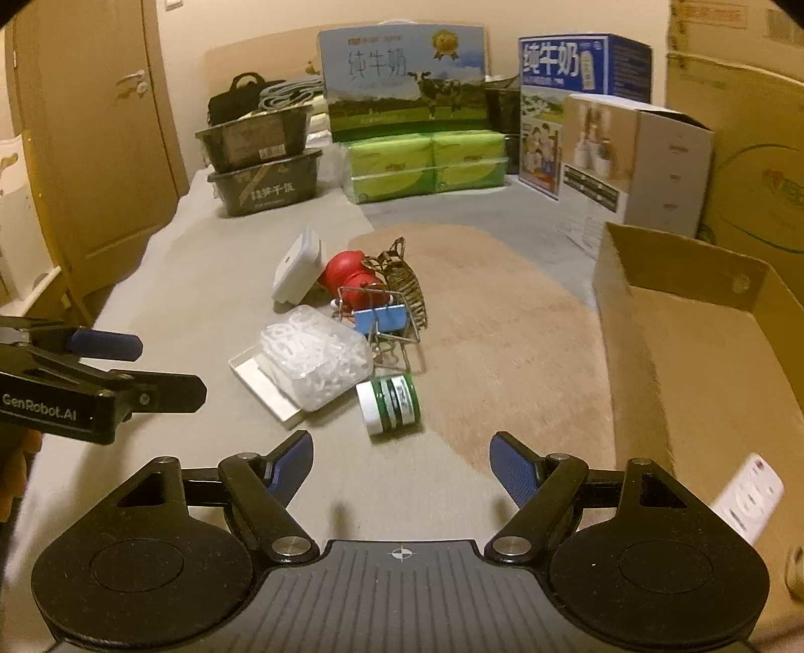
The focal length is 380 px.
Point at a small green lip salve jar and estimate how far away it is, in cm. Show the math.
Pixel: (389, 402)
Endpoints: (362, 410), (417, 396)
Apparent span = √((417 − 362)² + (410 − 396)²) = 57 px
Actual span ≈ 3.2 cm
Depth = focal length × actual span ÷ apparent span = 380 × 3.2 ÷ 57 = 21.3 cm
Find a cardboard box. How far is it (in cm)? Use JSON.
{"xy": [634, 164], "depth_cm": 27.1}
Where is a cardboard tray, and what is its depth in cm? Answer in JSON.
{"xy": [702, 325], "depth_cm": 27.0}
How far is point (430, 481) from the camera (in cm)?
19.5
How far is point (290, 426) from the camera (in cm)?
22.9
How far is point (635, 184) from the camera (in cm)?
28.4
